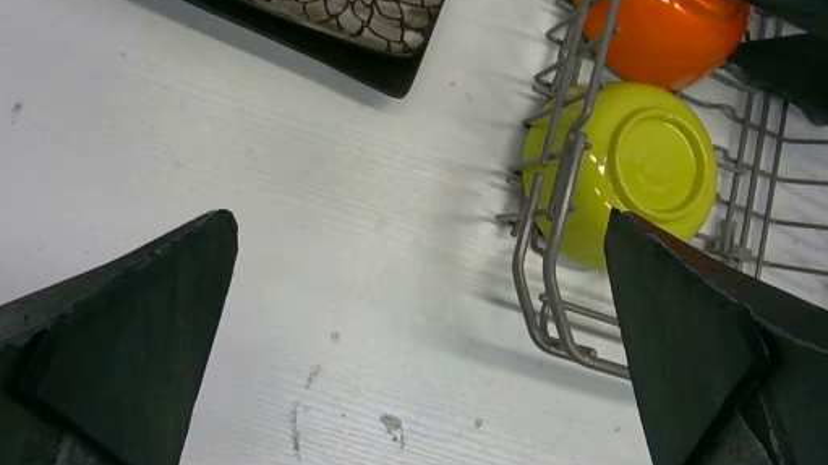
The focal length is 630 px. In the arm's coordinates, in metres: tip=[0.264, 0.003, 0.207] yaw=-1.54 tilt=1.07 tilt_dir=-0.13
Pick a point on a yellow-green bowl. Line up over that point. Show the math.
Yellow-green bowl: pixel (650, 161)
Spot straight below the gripper: (324, 271)
Error right in the picture: about 0.159 m
Error up in the picture: about 0.056 m
Picture right, in the arm's axes = (cos(yaw), sin(yaw)) = (cos(-1.54), sin(-1.54)) = (0.031, -1.000)
Picture up, in the arm's axes = (-sin(yaw), cos(yaw)) = (1.000, 0.031)
Move = error right * picture right + error up * picture up = 0.159 * (0.031, -1.000) + 0.056 * (1.000, 0.031) = (0.061, -0.157) m
Target = tip + move = (0.264, 0.003) + (0.061, -0.157) = (0.325, -0.154) m
Length of the move = sqrt(0.061^2 + (-0.157)^2) = 0.168 m
Lined up to begin with (within 0.02 m)? 0.168 >= 0.02, so no
